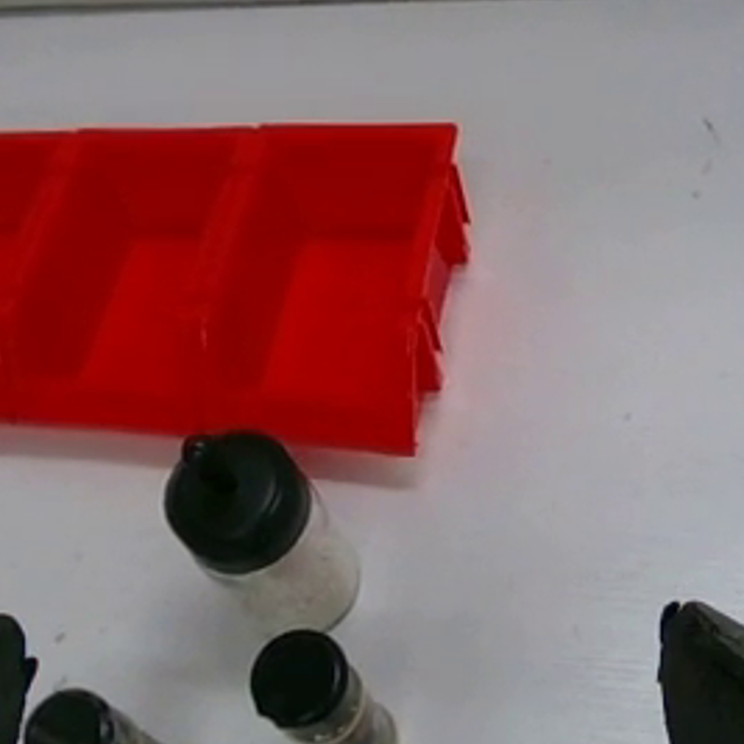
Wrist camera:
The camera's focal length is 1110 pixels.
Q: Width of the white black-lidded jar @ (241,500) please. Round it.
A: ~2 inches
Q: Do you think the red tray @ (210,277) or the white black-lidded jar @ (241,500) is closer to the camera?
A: the white black-lidded jar
